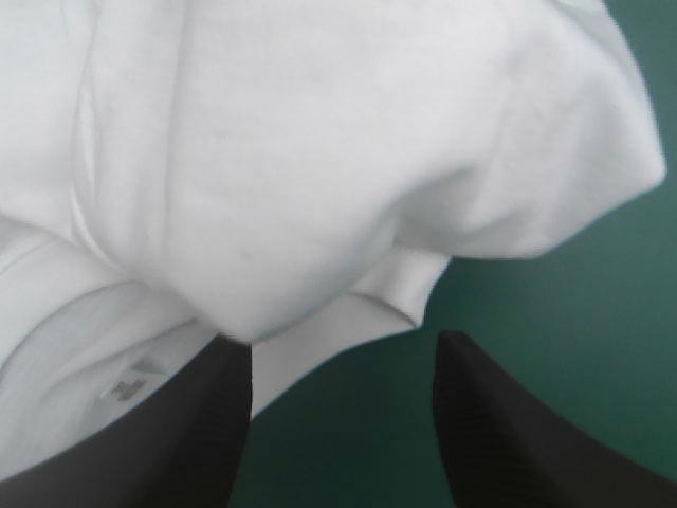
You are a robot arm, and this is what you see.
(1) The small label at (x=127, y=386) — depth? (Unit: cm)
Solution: 15.5
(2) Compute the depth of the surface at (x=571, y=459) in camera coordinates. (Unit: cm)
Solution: 7.1
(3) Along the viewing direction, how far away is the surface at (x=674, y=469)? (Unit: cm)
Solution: 16.4
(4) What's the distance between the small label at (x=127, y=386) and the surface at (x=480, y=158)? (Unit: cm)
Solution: 11.9
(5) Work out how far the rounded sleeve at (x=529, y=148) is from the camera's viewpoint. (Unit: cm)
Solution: 11.2
